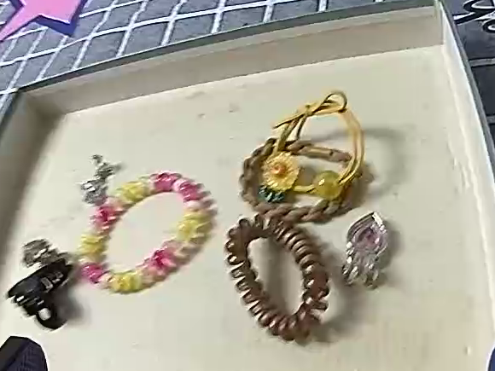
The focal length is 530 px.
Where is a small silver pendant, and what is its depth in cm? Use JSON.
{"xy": [99, 179], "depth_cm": 30.0}
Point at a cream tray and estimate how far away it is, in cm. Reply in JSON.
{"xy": [483, 156], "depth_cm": 21.0}
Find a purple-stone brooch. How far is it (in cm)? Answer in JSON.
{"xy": [368, 246], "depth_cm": 22.3}
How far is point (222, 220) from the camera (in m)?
0.258
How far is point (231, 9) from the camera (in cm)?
37.0
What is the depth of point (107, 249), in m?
0.270
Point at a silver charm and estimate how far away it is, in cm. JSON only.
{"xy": [40, 252], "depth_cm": 26.3}
